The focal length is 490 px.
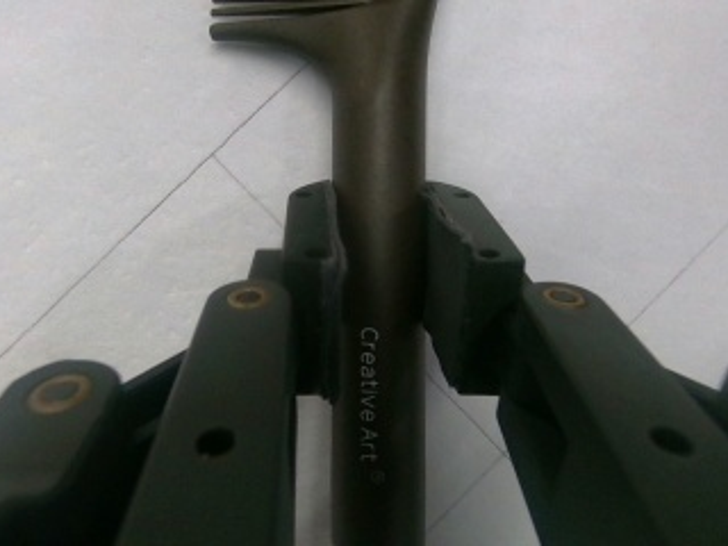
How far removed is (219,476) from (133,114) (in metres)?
0.085

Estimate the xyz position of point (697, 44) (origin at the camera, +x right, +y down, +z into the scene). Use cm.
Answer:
(7.6, -5.2, 11.5)

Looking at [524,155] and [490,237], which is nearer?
[490,237]

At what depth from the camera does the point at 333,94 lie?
0.305 ft

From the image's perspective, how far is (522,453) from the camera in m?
0.076

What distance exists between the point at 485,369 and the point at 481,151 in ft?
0.170

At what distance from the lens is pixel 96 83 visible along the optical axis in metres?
0.102

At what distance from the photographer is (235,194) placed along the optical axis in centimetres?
10.5

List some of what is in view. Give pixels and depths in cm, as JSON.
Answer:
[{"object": "dark brush", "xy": [378, 228], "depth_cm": 8.9}]

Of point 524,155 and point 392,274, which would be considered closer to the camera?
point 392,274

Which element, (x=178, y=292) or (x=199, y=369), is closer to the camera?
(x=199, y=369)

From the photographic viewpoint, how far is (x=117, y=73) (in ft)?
0.335

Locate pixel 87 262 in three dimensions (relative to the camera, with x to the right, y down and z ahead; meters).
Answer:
(-0.059, -0.002, 0.102)

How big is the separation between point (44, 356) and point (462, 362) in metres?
0.087

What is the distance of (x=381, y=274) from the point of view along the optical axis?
0.291 feet

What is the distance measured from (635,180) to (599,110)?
0.71 inches

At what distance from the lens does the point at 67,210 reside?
0.102 meters

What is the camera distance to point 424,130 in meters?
0.095
